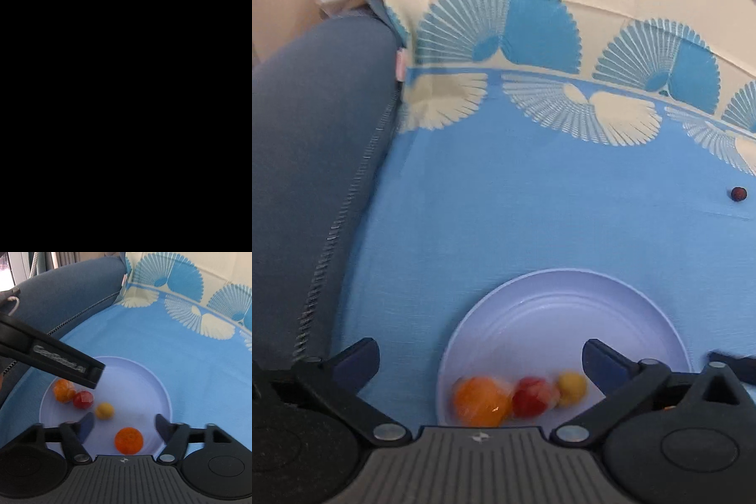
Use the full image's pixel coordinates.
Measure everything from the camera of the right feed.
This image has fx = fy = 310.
additional distance pixel (638, 104) beyond pixel (544, 156) (inches) = 3.5
deeper object, pixel (608, 360) vs pixel (567, 209) = pixel (567, 209)
farther object (the blue cloth near (534, 204) | pixel (608, 67)) = pixel (608, 67)
depth at pixel (351, 64) (inches) = 11.1
straight-line distance pixel (544, 156) to the blue cloth near (534, 204) (inches) = 3.5
